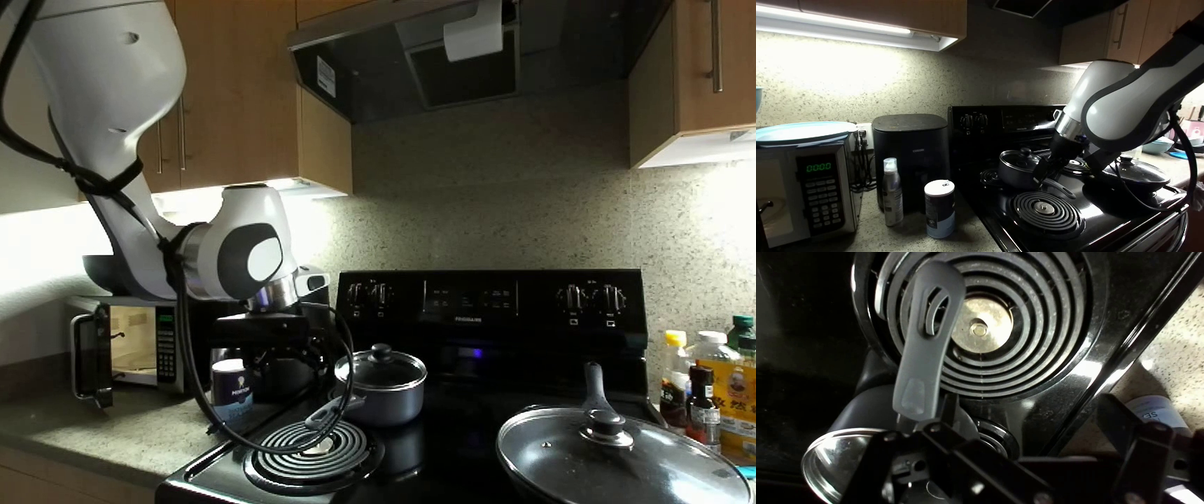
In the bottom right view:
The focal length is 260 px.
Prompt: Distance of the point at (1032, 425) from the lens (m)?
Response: Relative to the camera, the point at (1032, 425) sits at a depth of 0.362 m.

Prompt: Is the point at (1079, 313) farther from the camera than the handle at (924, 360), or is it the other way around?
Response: Out of the point at (1079, 313) and the handle at (924, 360), the one further from the camera is the point at (1079, 313).

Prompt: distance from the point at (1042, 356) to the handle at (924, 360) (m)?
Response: Taking depth into account, the point at (1042, 356) and the handle at (924, 360) are 0.142 m apart.

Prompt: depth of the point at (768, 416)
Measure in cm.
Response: The point at (768, 416) appears at a camera distance of 36.1 cm.

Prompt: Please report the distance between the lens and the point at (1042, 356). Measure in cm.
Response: The depth of the point at (1042, 356) is 27.0 cm.

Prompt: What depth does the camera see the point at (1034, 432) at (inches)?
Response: The point at (1034, 432) appears at a camera distance of 14.7 in.

